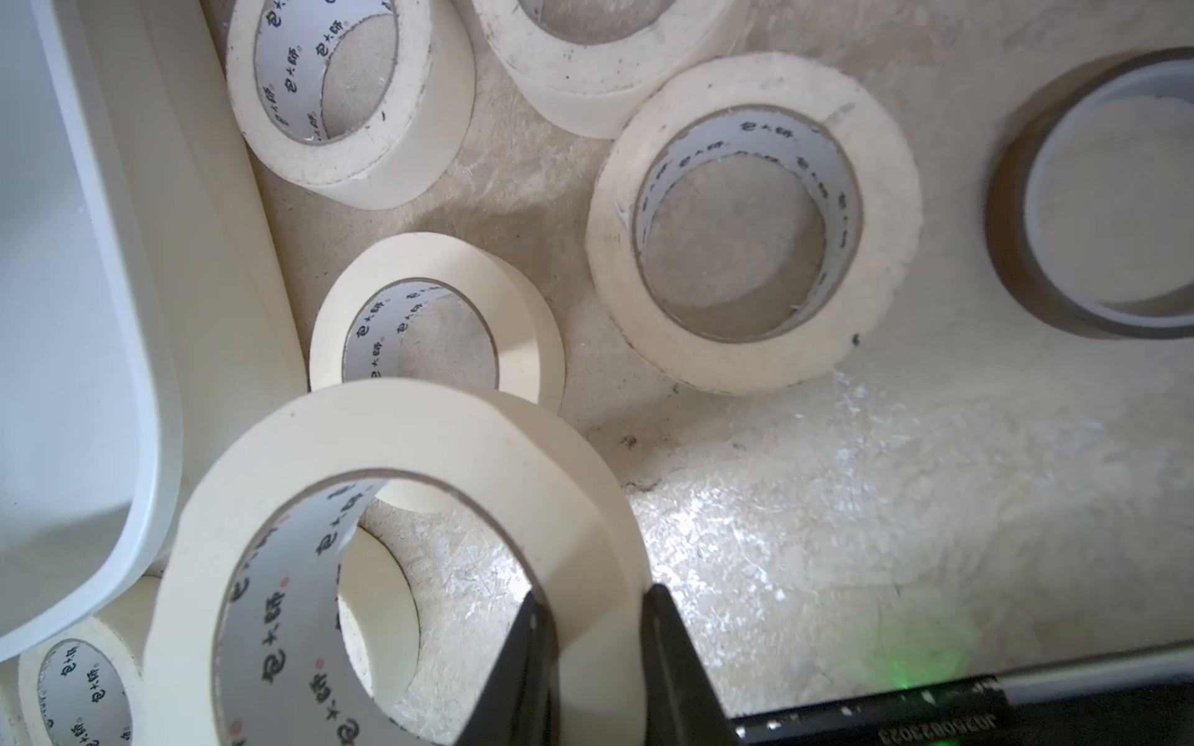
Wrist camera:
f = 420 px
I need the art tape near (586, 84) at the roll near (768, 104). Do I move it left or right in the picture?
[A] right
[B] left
A
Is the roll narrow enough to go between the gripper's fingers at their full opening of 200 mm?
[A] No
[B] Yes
B
